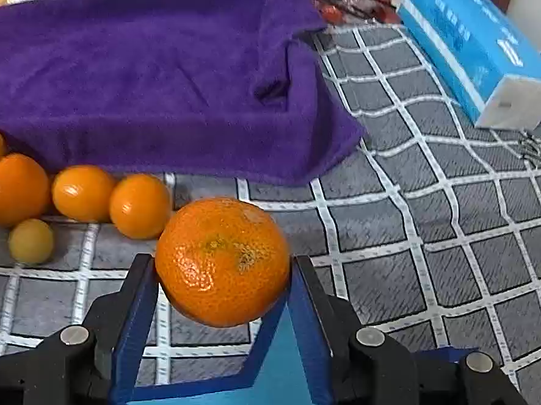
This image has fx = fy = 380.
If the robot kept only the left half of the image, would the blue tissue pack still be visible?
no
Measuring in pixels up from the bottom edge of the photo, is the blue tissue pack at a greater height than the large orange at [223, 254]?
yes
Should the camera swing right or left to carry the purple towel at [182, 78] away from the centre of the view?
right
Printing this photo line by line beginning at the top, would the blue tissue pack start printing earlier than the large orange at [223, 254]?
yes
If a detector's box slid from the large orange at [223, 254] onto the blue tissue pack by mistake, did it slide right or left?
right
